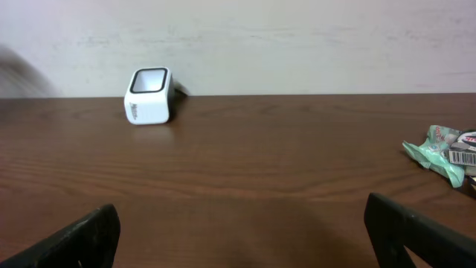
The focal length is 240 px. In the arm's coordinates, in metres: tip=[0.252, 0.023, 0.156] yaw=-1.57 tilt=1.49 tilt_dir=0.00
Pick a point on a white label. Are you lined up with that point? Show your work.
White label: pixel (463, 158)
Going straight down, the gripper lands: below the picture
Gap right in the picture ≈ 0.292 m
Gap up in the picture ≈ 0.192 m
Picture right, in the arm's axes = (cos(yaw), sin(yaw)) = (cos(-1.57), sin(-1.57)) = (0.001, -1.000)
Picture up, in the arm's axes = (-sin(yaw), cos(yaw)) = (1.000, 0.001)
Move = gap right · picture right + gap up · picture up = 0.292 · (0.001, -1.000) + 0.192 · (1.000, 0.001) = (0.192, -0.292) m
Goal = tip + move = (0.252, 0.023) + (0.192, -0.292) = (0.444, -0.269) m
Length of the move = √(0.192² + (-0.292)²) = 0.349 m
Lined up (within 0.02 m)? 0.349 ≥ 0.02, so no
